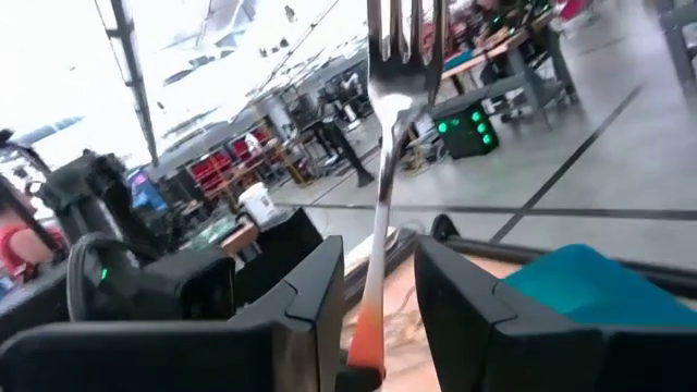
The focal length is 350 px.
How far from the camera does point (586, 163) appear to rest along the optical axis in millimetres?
2188

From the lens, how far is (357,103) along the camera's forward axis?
17.039 feet

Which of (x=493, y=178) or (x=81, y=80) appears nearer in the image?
(x=493, y=178)

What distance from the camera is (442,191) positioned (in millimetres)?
3041

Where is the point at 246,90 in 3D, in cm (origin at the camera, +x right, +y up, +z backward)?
(-138.9, 143.4, -489.5)

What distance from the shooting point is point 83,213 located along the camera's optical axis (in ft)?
1.16

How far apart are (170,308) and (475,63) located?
3.15 m

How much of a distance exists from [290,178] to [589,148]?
147.03 inches

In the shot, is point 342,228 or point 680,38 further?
point 342,228

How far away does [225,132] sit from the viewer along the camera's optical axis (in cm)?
485.1

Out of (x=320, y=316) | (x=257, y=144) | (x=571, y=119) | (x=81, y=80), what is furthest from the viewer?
(x=257, y=144)

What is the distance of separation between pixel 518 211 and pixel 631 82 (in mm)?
1801

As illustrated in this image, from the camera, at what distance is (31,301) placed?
218 mm

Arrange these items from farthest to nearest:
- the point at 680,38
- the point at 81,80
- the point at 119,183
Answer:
the point at 81,80, the point at 680,38, the point at 119,183

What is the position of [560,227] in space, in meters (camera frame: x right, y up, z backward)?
(1.095, -0.169, -1.798)

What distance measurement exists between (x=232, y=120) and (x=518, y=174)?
3.77m

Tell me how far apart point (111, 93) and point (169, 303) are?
468.5 centimetres

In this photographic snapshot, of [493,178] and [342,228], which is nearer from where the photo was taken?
[493,178]

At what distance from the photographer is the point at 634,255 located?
1.40m

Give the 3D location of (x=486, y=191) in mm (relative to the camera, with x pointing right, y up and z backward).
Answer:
(1028, 23, -2598)

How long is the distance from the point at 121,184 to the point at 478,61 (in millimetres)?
3000

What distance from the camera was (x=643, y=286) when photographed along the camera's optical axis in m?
0.29

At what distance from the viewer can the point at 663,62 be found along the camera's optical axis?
285.2 centimetres
